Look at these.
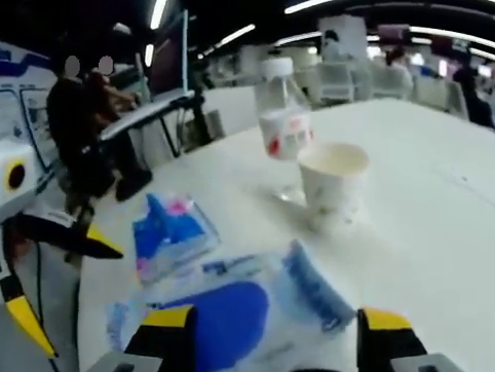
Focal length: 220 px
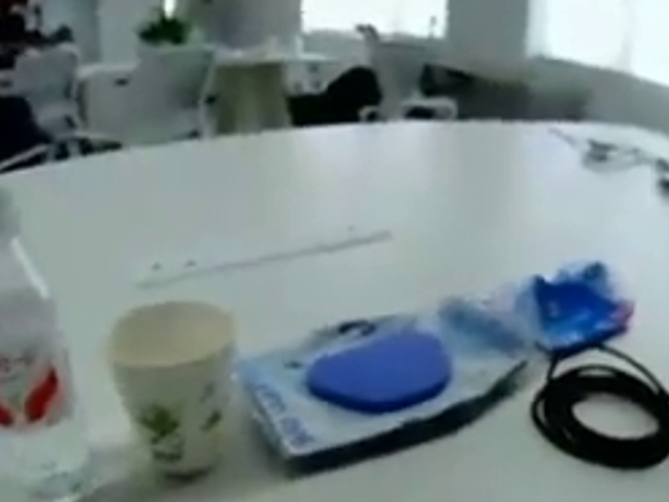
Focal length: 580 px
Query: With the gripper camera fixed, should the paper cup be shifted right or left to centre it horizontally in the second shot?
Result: right
